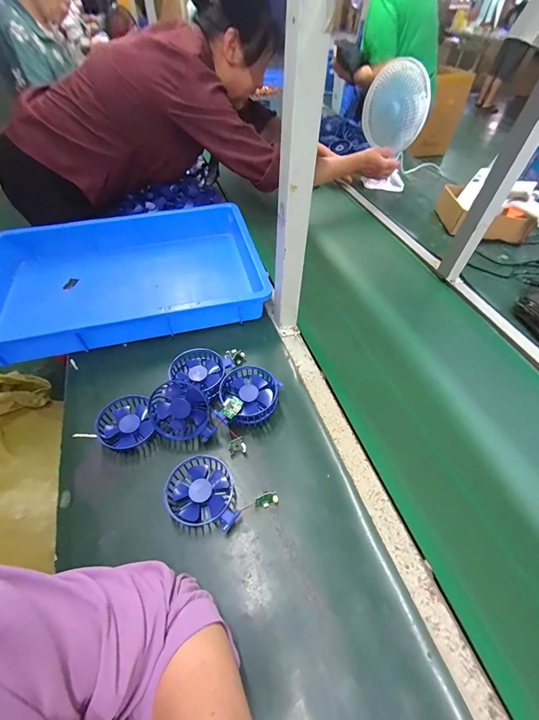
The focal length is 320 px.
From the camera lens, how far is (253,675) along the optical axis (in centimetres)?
34.0

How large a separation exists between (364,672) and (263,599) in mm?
125

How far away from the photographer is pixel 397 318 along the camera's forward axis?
70.6cm

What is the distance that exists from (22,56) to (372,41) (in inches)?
52.98

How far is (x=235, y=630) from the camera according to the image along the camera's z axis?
1.185ft

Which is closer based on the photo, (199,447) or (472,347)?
(199,447)

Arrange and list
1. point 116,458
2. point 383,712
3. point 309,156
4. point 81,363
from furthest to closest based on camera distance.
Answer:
point 81,363
point 116,458
point 309,156
point 383,712

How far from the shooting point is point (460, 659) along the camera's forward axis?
33.8 centimetres

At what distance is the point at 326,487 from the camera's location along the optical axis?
0.447m

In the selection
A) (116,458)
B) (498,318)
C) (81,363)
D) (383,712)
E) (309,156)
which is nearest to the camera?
(383,712)

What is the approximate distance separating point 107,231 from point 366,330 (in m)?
0.702

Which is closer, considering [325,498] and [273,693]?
[273,693]

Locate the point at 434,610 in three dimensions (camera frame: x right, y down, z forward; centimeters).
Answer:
(19.0, 28.9, 36.4)

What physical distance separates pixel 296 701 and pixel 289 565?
0.119m

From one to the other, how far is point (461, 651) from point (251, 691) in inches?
9.07

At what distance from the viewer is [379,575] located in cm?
38.0

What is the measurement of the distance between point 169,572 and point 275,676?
0.559 feet

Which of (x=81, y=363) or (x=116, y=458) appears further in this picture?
(x=81, y=363)

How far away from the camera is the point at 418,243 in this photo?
0.872m

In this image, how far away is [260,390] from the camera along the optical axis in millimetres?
514

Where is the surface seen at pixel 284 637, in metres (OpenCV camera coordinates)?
(0.017, 0.315, 0.358)

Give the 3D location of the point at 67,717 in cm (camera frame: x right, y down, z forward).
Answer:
(-12.5, 22.1, 19.5)

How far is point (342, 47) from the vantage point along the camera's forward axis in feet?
4.279
